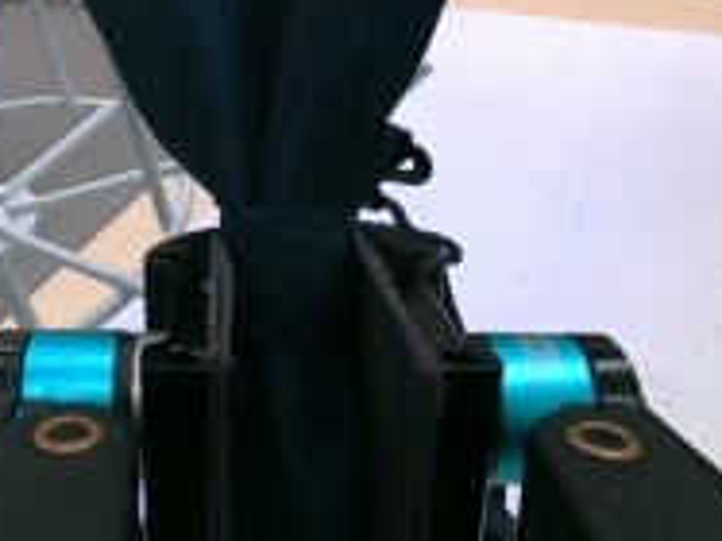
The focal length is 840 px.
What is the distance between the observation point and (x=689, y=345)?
1.331 ft

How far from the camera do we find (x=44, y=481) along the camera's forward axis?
0.202 feet

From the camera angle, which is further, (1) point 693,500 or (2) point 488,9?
(2) point 488,9

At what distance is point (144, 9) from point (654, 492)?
0.07 meters

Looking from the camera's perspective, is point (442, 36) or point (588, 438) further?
point (442, 36)

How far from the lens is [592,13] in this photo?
2.184ft

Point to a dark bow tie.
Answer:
[264, 32]

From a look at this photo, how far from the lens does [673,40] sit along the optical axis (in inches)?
23.80

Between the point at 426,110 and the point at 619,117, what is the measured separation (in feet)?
0.38

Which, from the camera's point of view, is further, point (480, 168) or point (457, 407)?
point (480, 168)

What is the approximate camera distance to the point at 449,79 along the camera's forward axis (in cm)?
59.8

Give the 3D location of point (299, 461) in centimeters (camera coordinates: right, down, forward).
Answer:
(-0.7, 2.1, 9.3)

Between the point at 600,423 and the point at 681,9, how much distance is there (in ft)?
2.11

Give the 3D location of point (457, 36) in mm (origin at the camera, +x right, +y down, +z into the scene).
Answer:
(68, -173, 641)

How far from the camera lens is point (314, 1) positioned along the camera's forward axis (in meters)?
0.09

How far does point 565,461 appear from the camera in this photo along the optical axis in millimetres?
72

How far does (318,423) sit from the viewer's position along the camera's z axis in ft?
0.31

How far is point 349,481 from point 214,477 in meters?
0.02
